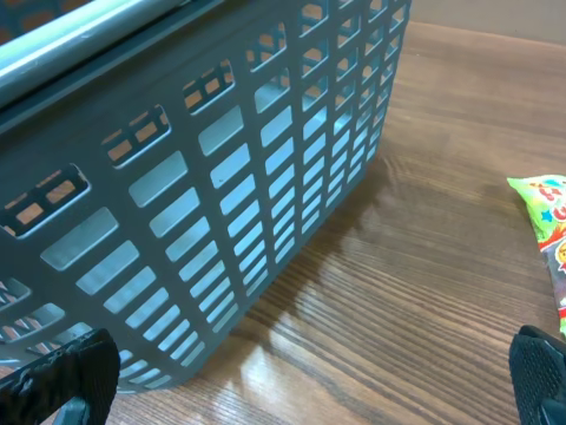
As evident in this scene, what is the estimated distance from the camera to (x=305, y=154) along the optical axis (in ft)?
0.91

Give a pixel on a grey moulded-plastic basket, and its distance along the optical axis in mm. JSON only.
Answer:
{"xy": [234, 177], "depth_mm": 199}

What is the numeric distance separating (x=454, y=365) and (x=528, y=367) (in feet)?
0.82

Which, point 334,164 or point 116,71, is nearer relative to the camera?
point 116,71

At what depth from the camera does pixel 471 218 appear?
383mm

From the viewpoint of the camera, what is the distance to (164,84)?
0.14 meters

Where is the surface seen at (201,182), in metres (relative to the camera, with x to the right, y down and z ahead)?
(-0.037, -0.014, 0.181)

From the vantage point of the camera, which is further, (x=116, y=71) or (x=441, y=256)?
(x=441, y=256)

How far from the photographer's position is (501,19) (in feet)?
1.94

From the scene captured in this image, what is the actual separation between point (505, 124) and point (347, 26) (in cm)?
33.4

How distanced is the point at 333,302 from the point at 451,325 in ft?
0.34

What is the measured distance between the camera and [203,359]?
0.30 meters

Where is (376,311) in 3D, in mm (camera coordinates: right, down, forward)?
(84, 88, 336)

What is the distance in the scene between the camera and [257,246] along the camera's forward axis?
0.926 feet

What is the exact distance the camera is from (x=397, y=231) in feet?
1.26

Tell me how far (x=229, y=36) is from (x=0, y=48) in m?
0.07

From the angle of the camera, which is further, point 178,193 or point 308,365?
point 308,365

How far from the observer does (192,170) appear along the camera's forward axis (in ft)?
0.57
